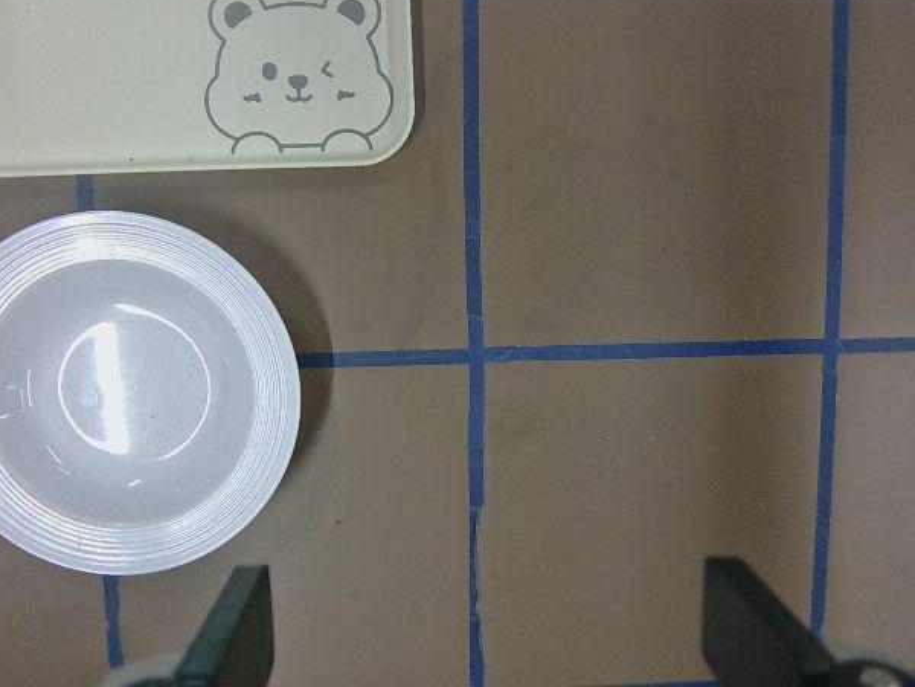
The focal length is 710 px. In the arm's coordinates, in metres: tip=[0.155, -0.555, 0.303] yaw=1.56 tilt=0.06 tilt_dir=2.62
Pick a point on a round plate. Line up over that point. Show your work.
Round plate: at (119, 370)
Where the gripper would land: (438, 389)
Offset right in the image ≈ -0.202 m
Offset up in the image ≈ 0.017 m
Image right, in the arm's axes = (cos(yaw), sin(yaw)) = (cos(1.56), sin(1.56)) = (0.011, 1.000)
Image up, in the arm's axes = (-sin(yaw), cos(yaw)) = (-1.000, 0.011)
Move = offset right × image right + offset up × image up = -0.202 × (0.011, 1.000) + 0.017 × (-1.000, 0.011) = (-0.019, -0.202) m
Goal = tip + move = (0.155, -0.555) + (-0.019, -0.202) = (0.136, -0.757) m
Length of the move = √((-0.019)² + (-0.202)²) = 0.203 m
Lined up before moving (within 0.02 m)? 0.203 ≥ 0.02, so no
